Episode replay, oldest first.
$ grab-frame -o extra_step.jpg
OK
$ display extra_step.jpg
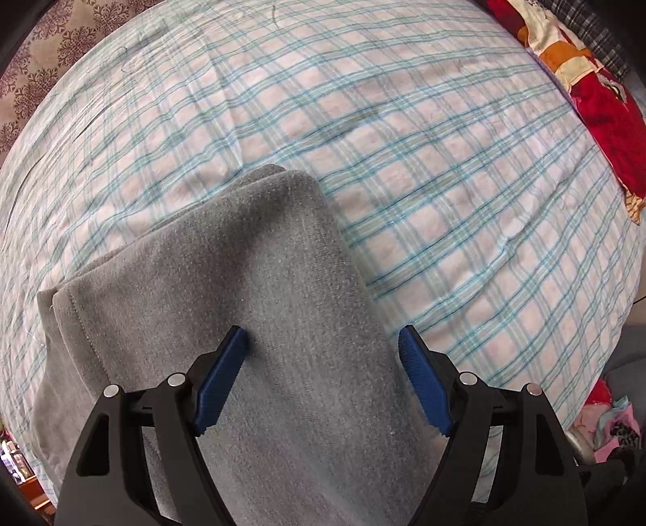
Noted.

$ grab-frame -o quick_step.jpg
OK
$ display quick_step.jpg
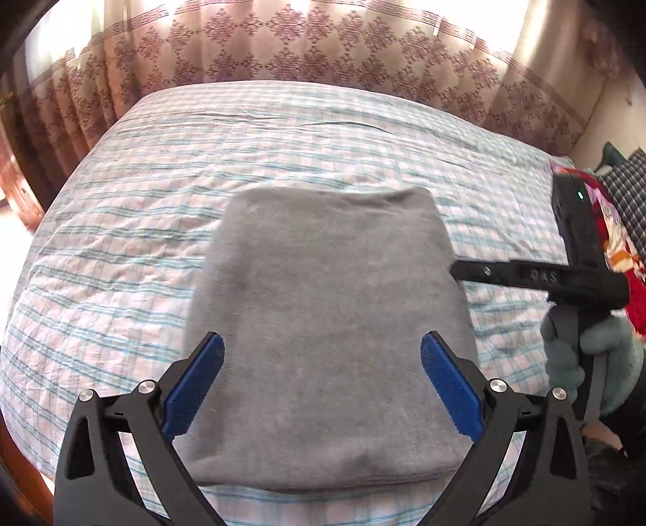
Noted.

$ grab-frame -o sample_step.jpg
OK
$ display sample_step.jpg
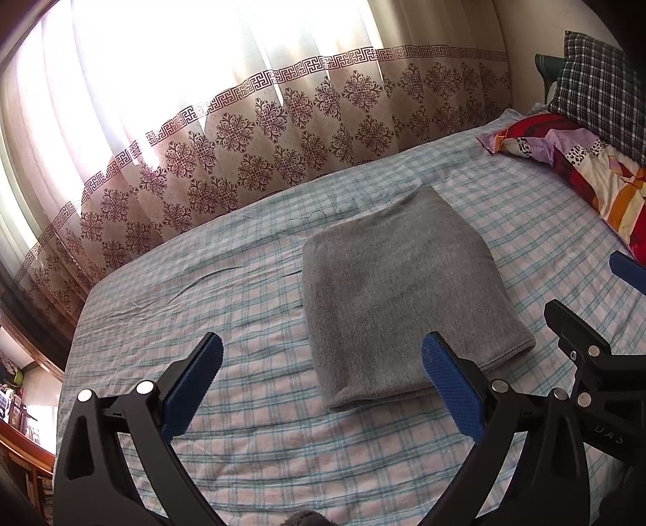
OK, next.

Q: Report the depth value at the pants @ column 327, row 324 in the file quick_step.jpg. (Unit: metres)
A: Roughly 0.174 m
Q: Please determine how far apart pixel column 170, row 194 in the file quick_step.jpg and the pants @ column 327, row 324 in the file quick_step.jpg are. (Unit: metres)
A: Roughly 0.266 m
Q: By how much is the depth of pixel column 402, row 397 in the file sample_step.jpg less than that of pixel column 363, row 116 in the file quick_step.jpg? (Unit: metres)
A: 0.251 m
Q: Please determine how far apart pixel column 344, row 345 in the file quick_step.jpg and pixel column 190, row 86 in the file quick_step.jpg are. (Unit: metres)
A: Roughly 0.687 m
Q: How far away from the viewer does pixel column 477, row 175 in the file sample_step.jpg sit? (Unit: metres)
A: Roughly 0.422 m
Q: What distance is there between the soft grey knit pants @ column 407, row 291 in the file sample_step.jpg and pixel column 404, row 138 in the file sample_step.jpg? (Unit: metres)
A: Roughly 0.735 m
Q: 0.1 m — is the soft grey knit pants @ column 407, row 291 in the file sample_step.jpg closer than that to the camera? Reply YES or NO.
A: NO
